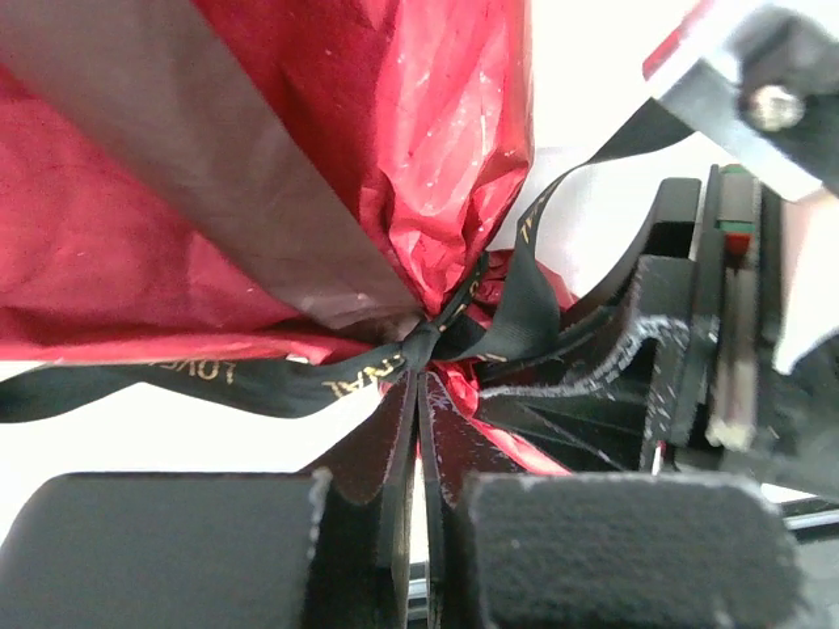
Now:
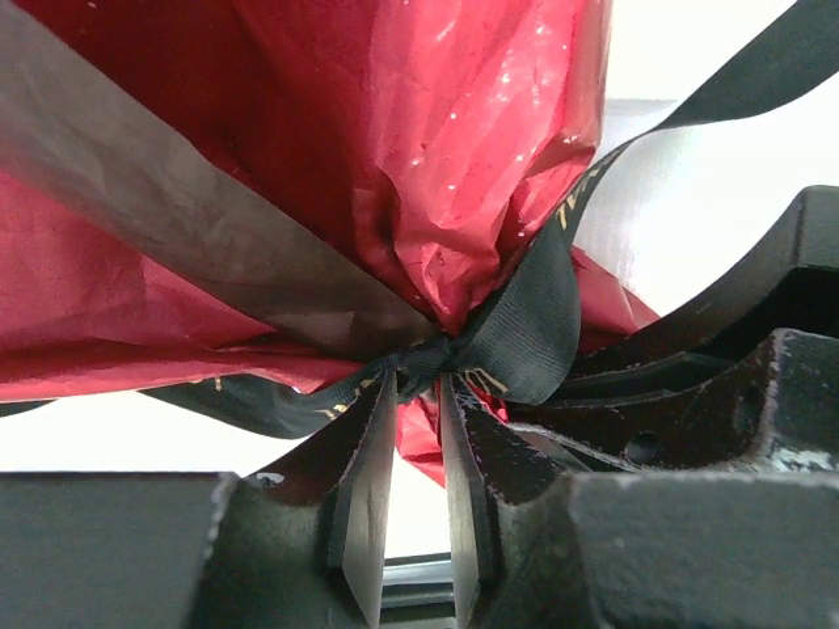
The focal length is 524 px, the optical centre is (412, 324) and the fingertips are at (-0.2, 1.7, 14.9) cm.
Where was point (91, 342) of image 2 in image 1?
[146, 322]
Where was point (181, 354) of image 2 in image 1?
[219, 335]
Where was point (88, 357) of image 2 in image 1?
[146, 330]
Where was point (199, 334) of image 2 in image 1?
[231, 323]
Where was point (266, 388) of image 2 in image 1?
[279, 364]
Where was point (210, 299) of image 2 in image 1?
[246, 292]
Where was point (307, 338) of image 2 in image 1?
[323, 322]
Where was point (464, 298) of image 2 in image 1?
[441, 281]
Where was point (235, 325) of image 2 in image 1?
[262, 314]
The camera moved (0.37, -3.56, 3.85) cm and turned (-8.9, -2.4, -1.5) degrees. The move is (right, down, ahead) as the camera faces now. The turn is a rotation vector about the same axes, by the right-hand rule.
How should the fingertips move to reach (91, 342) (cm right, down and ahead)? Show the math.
In image 1: (146, 322)
Lens distortion: small
With the camera's turn undone = (146, 322) rotated by (8.9, 2.4, 1.5) degrees = (171, 234)
Disparity in y = 234 − 342 = -108 px
Pixels from centre = 234 − 324 = -90 px
Depth = (focal length × move down − pixels from centre × move ahead) ÷ disparity = (524 × (-3.56) − (-90) × 3.85) ÷ (-108) = (-1865.44 − (-346.5)) ÷ (-108) = -1518.94 ÷ (-108) = 14.1 cm
Right of the camera = (x − centre x) × depth ÷ focal length = (91 − 412) × 14.1 ÷ 524 = -8.6 cm
Down from the camera = (y − centre y) × depth ÷ focal length = (342 − 324) × 14.1 ÷ 524 = 0.5 cm
From the fingertips = (right, down, depth) − fingertips = (-8.6, 0.5, 14.1) − (-0.2, 1.7, 14.9) = (-8.4, -1.2, -0.8) cm
Would the fingertips close on that exact spot? no
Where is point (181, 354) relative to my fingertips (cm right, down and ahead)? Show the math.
In image 1: (219, 335)
Lens distortion: small
With the camera's turn undone = (219, 335) rotated by (8.9, 2.4, 1.5) degrees = (243, 249)
Disparity in y = 249 − 354 = -105 px
Pixels from centre = 249 − 324 = -75 px
Depth = (focal length × move down − pixels from centre × move ahead) ÷ disparity = (524 × (-3.56) − (-75) × 3.85) ÷ (-105) = (-1865.44 − (-288.75)) ÷ (-105) = -1576.69 ÷ (-105) = 15.0 cm
Right of the camera = (x − centre x) × depth ÷ focal length = (181 − 412) × 15.0 ÷ 524 = -6.6 cm
Down from the camera = (y − centre y) × depth ÷ focal length = (354 − 324) × 15.0 ÷ 524 = 0.9 cm
From the fingertips = (right, down, depth) − fingertips = (-6.6, 0.9, 15.0) − (-0.2, 1.7, 14.9) = (-6.4, -0.8, 0.1) cm
Would the fingertips close on that exact spot? no
